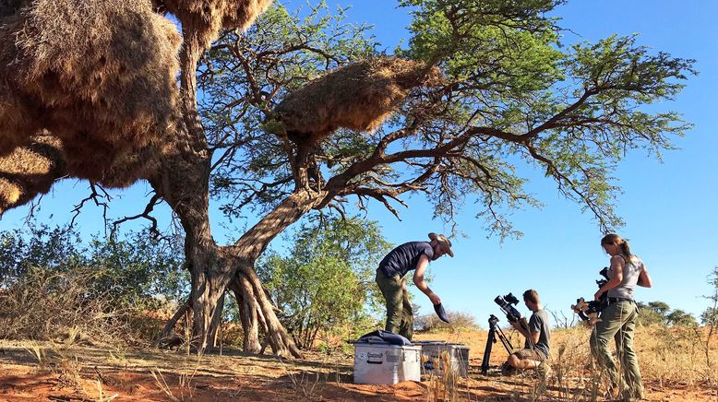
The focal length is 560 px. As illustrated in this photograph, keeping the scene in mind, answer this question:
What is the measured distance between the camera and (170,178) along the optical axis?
36.2 ft

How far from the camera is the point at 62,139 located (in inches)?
347

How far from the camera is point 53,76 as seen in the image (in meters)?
7.44

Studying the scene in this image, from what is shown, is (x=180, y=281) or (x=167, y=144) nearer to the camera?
(x=167, y=144)

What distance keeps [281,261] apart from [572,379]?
7.47m

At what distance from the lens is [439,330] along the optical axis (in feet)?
76.6

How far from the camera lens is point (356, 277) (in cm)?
1366

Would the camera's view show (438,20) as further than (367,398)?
Yes

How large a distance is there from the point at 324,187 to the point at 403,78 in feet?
10.4

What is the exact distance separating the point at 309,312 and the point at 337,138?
4.33 metres

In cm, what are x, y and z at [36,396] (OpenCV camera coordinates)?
(-247, 150, 429)

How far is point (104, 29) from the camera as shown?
25.2 feet

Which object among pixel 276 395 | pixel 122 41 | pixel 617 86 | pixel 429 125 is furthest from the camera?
pixel 429 125

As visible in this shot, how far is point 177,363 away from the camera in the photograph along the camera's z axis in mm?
6766

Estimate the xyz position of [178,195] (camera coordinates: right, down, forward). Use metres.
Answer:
(-3.54, -0.10, 11.03)

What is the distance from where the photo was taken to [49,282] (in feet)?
34.6

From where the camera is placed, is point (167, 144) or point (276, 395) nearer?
point (276, 395)

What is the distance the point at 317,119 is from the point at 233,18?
2506 millimetres

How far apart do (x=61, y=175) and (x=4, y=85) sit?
206 inches

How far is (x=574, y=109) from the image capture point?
10.5 m

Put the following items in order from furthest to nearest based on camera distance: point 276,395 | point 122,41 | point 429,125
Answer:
point 429,125, point 122,41, point 276,395

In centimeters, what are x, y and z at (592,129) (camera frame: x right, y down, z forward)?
(468, -143, 1123)

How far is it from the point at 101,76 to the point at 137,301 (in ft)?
19.9
